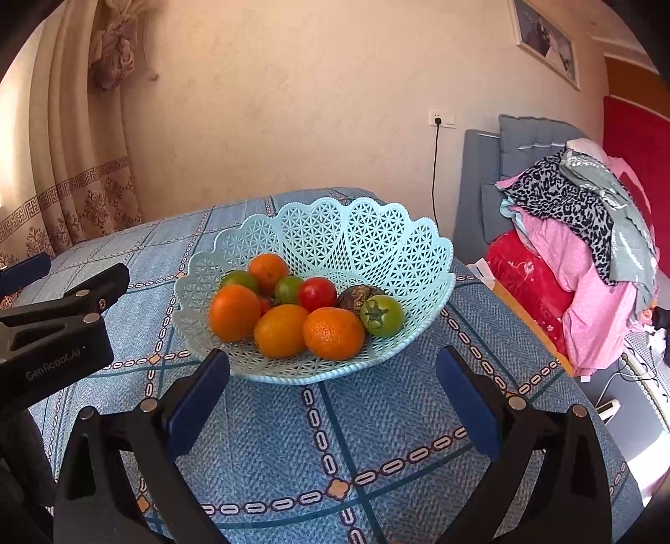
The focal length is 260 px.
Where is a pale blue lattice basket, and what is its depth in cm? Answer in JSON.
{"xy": [368, 242], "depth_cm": 26.5}
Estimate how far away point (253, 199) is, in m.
0.526
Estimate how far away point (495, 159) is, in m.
1.157
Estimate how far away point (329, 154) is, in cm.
110.3
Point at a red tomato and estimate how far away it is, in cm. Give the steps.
Position in the image: (317, 291)
Opposite edges: (299, 298), (335, 288)
Size in pixels = sqrt((335 - 299)^2 + (298 - 288)^2) = 37 px
Real size: about 2.8 cm
Distance = focal length * real size / size in pixels = 260 * 2.8 / 37 = 19.7 cm
